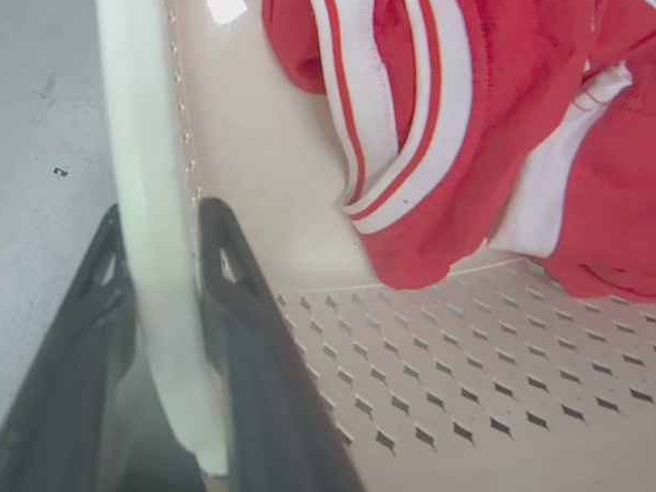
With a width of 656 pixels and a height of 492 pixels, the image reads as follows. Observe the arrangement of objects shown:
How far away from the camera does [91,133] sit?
37.1 cm

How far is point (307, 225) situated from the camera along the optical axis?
269mm

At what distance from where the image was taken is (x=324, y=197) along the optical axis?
269 millimetres

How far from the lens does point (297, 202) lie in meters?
0.26

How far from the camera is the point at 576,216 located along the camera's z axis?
255 millimetres

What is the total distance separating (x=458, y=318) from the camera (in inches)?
10.30

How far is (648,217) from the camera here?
0.25m

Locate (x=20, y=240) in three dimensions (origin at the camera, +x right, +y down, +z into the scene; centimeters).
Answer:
(-22.9, -0.1, 36.5)

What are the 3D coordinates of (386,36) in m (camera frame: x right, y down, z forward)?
(0.023, -0.081, 0.211)

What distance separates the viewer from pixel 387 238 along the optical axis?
0.27 m
